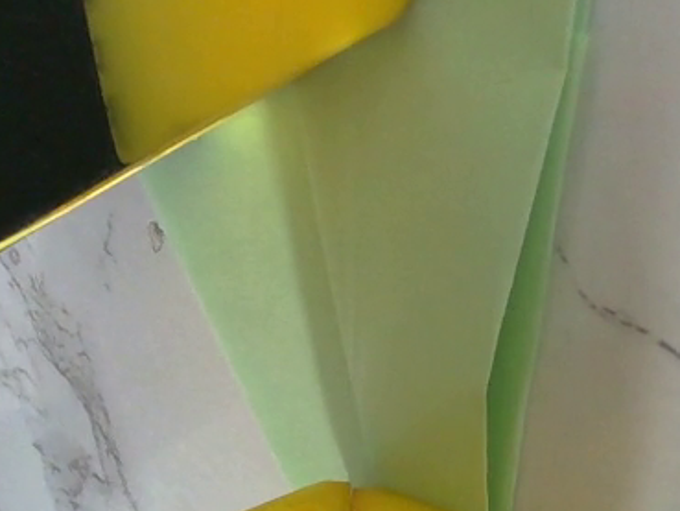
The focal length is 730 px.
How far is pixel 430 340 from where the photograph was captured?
0.085 m

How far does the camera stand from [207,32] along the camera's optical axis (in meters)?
0.054

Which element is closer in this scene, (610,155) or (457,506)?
(610,155)

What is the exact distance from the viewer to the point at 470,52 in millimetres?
72

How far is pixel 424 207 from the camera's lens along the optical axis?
8.1 cm

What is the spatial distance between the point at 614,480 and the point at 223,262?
0.062 m

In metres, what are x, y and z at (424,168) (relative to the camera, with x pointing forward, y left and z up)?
(0.080, -0.009, 0.010)

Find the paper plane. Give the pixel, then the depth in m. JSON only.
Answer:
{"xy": [435, 273], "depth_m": 0.082}

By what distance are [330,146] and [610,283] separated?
0.124ft

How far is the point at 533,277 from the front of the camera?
7.3 centimetres

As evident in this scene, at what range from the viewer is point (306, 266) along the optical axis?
0.318 ft

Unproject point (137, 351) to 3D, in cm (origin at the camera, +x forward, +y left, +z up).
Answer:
(12.9, 3.6, -1.7)

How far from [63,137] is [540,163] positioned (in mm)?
44

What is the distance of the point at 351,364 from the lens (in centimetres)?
9.4

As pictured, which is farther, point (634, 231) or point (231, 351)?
point (231, 351)

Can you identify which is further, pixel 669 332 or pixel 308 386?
pixel 308 386

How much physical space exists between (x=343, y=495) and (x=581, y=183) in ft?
0.147

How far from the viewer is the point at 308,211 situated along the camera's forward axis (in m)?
0.095
